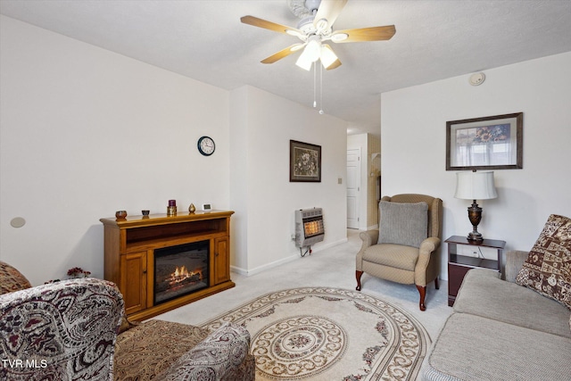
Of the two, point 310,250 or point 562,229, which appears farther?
point 310,250

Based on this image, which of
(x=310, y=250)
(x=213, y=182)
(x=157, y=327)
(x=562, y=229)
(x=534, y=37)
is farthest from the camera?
(x=310, y=250)

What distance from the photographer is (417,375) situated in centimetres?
163

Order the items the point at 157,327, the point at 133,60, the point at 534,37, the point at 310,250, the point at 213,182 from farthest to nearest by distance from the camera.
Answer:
the point at 310,250 > the point at 213,182 > the point at 133,60 > the point at 534,37 > the point at 157,327

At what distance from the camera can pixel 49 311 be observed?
534 mm

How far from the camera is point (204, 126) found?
3410mm

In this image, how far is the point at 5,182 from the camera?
205 centimetres

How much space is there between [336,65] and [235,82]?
1.58 metres

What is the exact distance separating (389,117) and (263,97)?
5.80 feet

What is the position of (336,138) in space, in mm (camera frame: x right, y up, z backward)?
(992, 1001, -5137)

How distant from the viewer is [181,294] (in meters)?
2.70

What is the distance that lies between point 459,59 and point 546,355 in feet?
8.85

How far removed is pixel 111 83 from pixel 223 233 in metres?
1.89

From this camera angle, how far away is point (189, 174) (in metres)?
3.26

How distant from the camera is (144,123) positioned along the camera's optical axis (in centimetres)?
283

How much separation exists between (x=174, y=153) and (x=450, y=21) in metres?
2.92

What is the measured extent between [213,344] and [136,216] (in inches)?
83.8

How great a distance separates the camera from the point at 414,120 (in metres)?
3.48

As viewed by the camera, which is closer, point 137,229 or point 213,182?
point 137,229

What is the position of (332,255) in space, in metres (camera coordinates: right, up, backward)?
(0.77, -1.07, -4.38)

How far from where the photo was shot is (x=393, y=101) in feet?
12.0

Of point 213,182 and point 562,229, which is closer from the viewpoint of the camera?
point 562,229

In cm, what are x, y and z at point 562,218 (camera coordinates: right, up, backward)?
(189, -19, -181)
